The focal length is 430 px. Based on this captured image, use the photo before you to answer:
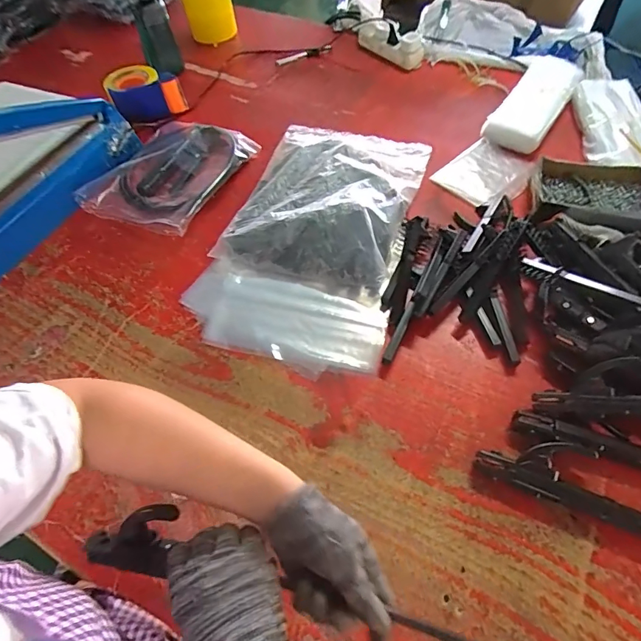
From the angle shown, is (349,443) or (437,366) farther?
(437,366)

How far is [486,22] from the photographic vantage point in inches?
47.49

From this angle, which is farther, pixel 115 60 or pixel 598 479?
pixel 115 60

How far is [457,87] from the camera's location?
3.188 feet

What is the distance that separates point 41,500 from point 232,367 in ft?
0.989

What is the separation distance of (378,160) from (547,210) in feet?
0.998

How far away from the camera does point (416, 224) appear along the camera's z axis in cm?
66.8

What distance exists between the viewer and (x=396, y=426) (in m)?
0.553

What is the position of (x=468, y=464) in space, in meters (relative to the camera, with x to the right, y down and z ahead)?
(0.180, 0.175, 0.520)

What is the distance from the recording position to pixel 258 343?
62.3 centimetres

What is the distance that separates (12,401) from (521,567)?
0.513 m

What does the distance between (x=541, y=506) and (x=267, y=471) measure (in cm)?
33.3

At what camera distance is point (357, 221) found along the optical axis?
66.6cm

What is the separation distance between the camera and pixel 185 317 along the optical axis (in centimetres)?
65.8

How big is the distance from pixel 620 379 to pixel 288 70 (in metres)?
0.940

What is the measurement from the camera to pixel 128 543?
0.400 m

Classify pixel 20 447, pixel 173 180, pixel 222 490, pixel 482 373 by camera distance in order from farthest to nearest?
pixel 173 180, pixel 482 373, pixel 222 490, pixel 20 447

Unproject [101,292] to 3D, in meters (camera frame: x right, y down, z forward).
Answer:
(-0.351, -0.045, 0.688)

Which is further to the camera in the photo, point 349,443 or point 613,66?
point 613,66

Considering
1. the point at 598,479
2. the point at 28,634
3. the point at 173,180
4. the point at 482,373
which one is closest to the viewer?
the point at 28,634

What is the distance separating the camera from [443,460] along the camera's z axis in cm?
52.6

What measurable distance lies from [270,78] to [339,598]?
1.051 m

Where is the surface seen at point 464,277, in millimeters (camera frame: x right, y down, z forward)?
(214, -65, 636)
